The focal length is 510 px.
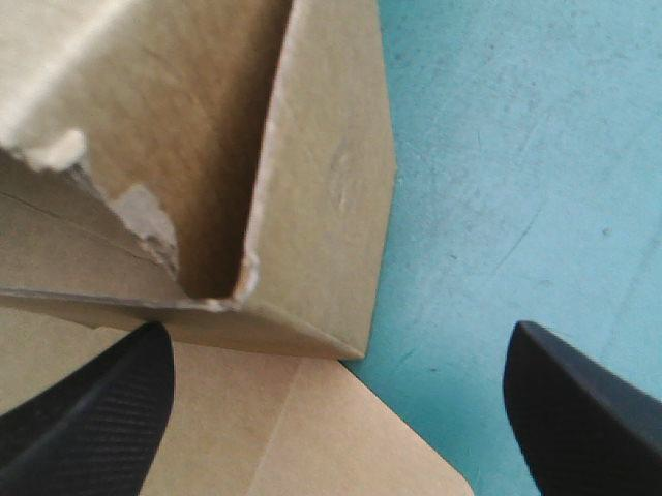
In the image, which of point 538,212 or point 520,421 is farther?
point 538,212

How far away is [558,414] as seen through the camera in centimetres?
9.7

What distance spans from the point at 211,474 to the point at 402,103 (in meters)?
0.22

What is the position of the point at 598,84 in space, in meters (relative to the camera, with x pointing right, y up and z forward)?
(0.143, 0.075, 0.275)

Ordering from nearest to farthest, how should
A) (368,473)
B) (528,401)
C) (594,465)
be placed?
(594,465) < (528,401) < (368,473)

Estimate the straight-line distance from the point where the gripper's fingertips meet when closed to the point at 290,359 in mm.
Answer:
140

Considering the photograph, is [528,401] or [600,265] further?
[600,265]

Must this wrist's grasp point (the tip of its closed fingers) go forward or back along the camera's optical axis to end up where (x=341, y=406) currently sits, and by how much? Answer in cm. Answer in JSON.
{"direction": "forward", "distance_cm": 12.4}

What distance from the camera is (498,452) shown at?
233mm

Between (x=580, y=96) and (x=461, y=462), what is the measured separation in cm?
19.5

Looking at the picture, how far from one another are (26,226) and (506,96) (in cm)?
27.9

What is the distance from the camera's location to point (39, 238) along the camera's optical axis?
0.29 metres

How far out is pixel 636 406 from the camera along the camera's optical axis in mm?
83

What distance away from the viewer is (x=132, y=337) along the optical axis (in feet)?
0.36

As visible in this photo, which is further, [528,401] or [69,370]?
[69,370]

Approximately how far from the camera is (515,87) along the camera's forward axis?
28.1cm

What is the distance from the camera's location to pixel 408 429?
23.9 cm

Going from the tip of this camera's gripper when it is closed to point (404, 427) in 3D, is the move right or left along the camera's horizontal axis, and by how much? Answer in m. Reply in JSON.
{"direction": "right", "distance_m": 0.034}

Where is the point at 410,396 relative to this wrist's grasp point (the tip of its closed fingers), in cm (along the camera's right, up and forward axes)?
(3.7, -5.0, 12.2)

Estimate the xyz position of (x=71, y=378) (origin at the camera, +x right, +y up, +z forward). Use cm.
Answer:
(-4.6, -2.8, 9.2)

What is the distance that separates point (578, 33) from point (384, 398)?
223 millimetres

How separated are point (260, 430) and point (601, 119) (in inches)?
9.25

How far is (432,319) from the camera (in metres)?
0.25

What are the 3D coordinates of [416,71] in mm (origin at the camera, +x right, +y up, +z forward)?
(49, 87, 293)

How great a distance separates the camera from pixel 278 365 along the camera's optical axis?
256 mm

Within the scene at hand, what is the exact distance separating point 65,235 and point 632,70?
1.058 feet

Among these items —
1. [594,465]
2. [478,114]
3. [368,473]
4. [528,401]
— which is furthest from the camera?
[478,114]
